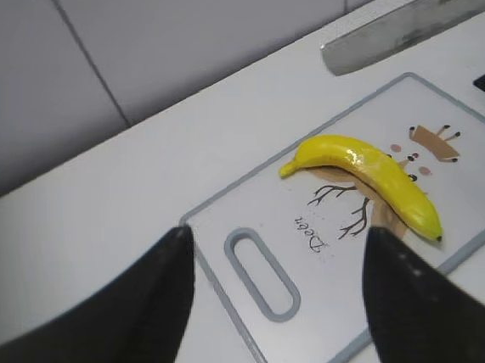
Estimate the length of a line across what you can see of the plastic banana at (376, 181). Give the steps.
Real size ≈ 16.2 cm
Edges: (297, 148), (433, 206)
Apparent size = sqrt((433 - 297)^2 + (206 - 148)^2) = 148 px
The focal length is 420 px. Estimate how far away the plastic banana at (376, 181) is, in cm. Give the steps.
Distance = focal length * real size / apparent size = 420 * 16.2 / 148 = 46.0 cm
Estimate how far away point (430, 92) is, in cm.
55.0
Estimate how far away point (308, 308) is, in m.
0.400
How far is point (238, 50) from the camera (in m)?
0.656
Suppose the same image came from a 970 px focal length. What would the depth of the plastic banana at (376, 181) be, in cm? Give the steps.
Distance = focal length * real size / apparent size = 970 * 16.2 / 148 = 106.2 cm
